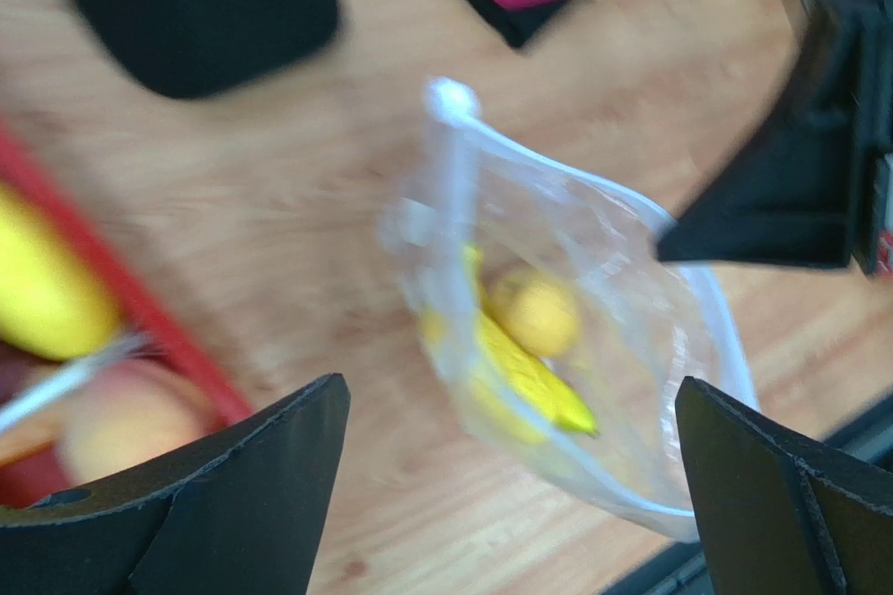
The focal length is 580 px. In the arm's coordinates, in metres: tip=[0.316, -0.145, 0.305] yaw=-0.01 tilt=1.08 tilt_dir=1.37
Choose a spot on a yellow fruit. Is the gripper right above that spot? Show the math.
Yellow fruit: at (22, 284)
Where the gripper would land: (374, 406)
Gap right in the image ≈ -0.190 m
Gap up in the image ≈ 0.056 m
Image right, in the arm's axes = (cos(yaw), sin(yaw)) = (cos(-0.01), sin(-0.01)) = (1.000, -0.010)
Image up, in the arm's axes = (-sin(yaw), cos(yaw)) = (0.010, 1.000)
Move = gap right × image right + gap up × image up = -0.190 × (1.000, -0.010) + 0.056 × (0.010, 1.000) = (-0.189, 0.058) m
New position = tip + move = (0.316, -0.145) + (-0.189, 0.058) = (0.127, -0.087) m
Distance to move = √((-0.189)² + 0.058²) = 0.198 m
Lined up (within 0.02 m)? 0.198 ≥ 0.02, so no
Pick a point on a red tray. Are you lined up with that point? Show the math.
Red tray: at (2, 156)
Where the gripper would land: (374, 406)
Gap right in the image ≈ -0.200 m
Gap up in the image ≈ 0.118 m
Image right, in the arm's axes = (cos(yaw), sin(yaw)) = (cos(-0.01), sin(-0.01)) = (1.000, -0.010)
Image up, in the arm's axes = (-sin(yaw), cos(yaw)) = (0.010, 1.000)
Move = gap right × image right + gap up × image up = -0.200 × (1.000, -0.010) + 0.118 × (0.010, 1.000) = (-0.199, 0.120) m
New position = tip + move = (0.316, -0.145) + (-0.199, 0.120) = (0.117, -0.025) m
Distance to move = √((-0.199)² + 0.120²) = 0.232 m
Lined up (within 0.02 m)? 0.232 ≥ 0.02, so no
